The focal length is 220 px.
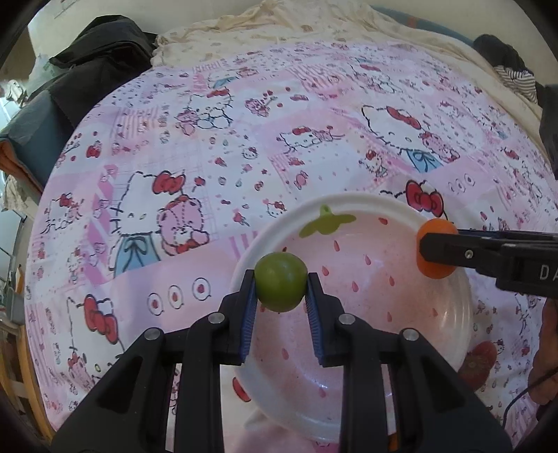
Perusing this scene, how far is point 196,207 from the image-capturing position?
0.592ft

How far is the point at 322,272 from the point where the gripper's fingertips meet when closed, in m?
0.05

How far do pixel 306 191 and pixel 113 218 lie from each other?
20.2 cm

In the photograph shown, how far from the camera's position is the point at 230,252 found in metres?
0.16

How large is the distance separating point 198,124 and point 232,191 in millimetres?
142

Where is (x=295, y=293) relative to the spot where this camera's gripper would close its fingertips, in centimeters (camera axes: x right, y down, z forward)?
(0.8, 0.0, -2.7)

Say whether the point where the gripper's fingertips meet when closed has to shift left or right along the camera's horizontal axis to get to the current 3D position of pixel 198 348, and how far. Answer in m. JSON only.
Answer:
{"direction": "left", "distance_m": 0.027}

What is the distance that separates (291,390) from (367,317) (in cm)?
8.1

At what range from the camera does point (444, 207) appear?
0.564 ft

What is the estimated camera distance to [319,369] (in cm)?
12.9

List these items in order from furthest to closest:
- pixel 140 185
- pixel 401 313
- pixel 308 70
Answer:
pixel 308 70 > pixel 140 185 > pixel 401 313

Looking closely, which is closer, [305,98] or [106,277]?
[106,277]

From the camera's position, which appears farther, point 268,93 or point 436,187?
point 268,93

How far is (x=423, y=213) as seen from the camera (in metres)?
0.17

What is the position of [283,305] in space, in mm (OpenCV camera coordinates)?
(2, 42, 105)

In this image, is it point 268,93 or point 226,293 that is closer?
point 226,293

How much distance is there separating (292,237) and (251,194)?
56mm

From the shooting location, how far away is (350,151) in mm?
216

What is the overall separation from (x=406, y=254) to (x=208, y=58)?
768 millimetres

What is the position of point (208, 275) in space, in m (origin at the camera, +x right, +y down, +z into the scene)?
(-0.054, 0.039, 0.153)

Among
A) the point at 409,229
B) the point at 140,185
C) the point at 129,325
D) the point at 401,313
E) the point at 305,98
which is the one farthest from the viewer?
the point at 305,98

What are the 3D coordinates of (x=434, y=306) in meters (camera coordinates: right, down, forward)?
(0.134, 0.072, 0.141)

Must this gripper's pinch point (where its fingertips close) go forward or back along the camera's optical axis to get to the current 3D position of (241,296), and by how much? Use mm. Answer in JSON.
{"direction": "back", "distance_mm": 38}

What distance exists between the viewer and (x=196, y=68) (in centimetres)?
46.1

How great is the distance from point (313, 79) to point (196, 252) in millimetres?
343

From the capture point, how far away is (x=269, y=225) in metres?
0.16

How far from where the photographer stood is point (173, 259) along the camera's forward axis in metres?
0.15
